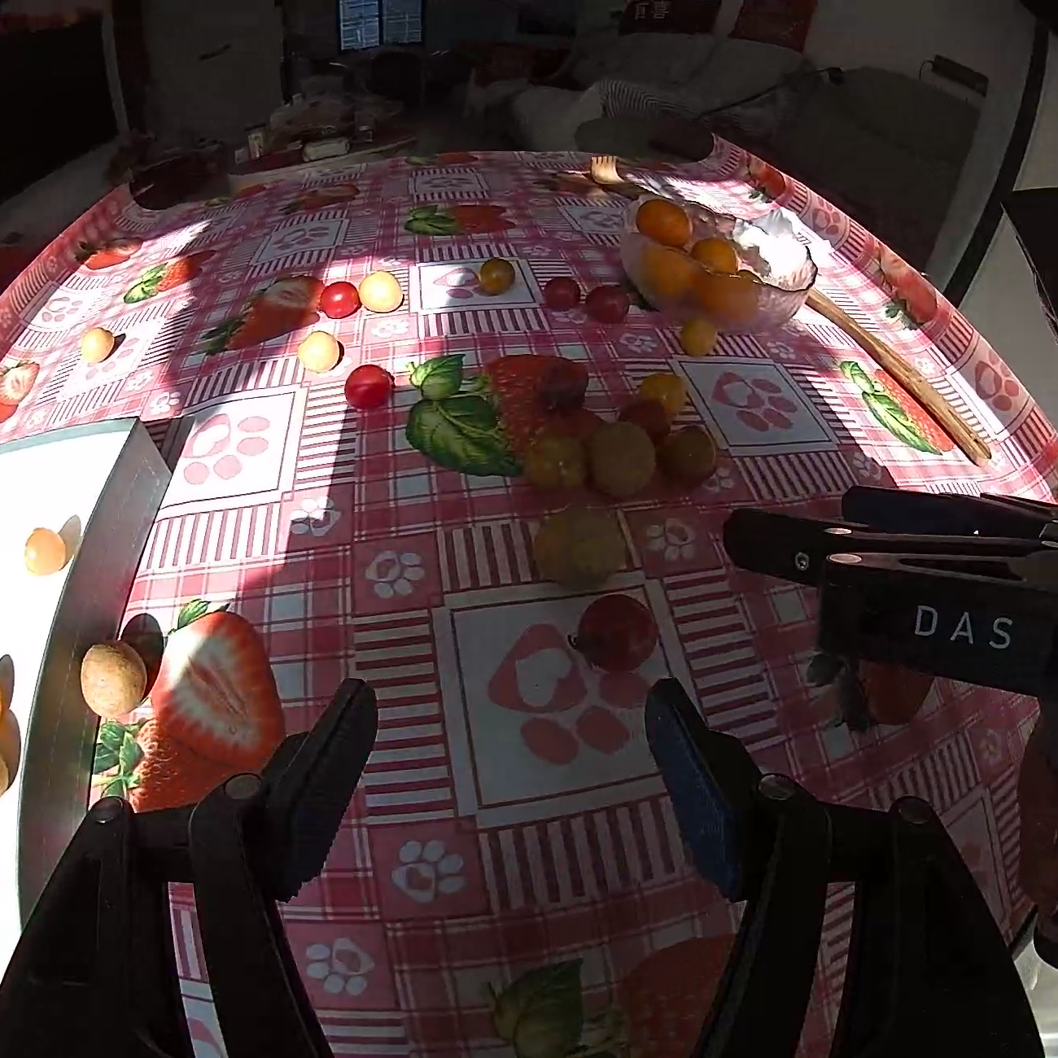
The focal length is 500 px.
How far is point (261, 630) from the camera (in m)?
0.149
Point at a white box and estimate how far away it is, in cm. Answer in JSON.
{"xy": [124, 481], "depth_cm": 14.6}
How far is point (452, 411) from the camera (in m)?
0.205
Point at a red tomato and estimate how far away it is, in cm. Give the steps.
Pixel: (618, 633)
Edges: (599, 668), (634, 598)
Size in pixels = sqrt((634 - 599)^2 + (668 - 598)^2) = 78 px
True size ≈ 2.2 cm
Distance = focal length * true size / size in pixels = 500 * 2.2 / 78 = 14.1 cm
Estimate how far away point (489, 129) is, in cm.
235.0
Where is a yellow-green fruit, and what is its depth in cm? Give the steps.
Pixel: (579, 548)
Edges: (532, 551), (624, 543)
Size in pixels = sqrt((624 - 532)^2 + (551 - 543)^2) = 92 px
True size ≈ 2.9 cm
Distance = focal length * true size / size in pixels = 500 * 2.9 / 92 = 15.8 cm
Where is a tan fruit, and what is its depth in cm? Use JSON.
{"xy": [113, 678], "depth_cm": 11.6}
